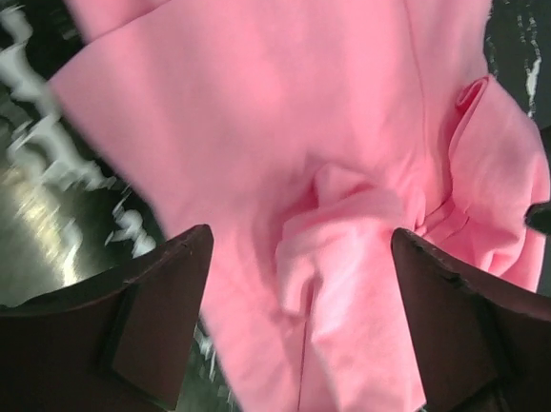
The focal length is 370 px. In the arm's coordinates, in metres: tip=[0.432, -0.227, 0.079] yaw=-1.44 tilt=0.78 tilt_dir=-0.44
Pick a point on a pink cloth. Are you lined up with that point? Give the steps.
Pink cloth: at (301, 105)
Going straight down, the gripper lands at: (255, 203)
Gap right in the image ≈ 0.025 m
Gap up in the image ≈ 0.050 m
Image right, in the arm's axes = (cos(yaw), sin(yaw)) = (cos(-1.44), sin(-1.44)) = (0.130, -0.991)
Image up, in the arm's axes = (-sin(yaw), cos(yaw)) = (0.991, 0.130)
Move = gap right * image right + gap up * image up = 0.025 * (0.130, -0.991) + 0.050 * (0.991, 0.130) = (0.053, -0.018) m
Target = tip + move = (0.432, -0.227) + (0.053, -0.018) = (0.485, -0.245) m
Distance to move = sqrt(0.053^2 + (-0.018)^2) = 0.056 m
Lined up (within 0.02 m)? 0.056 >= 0.02, so no
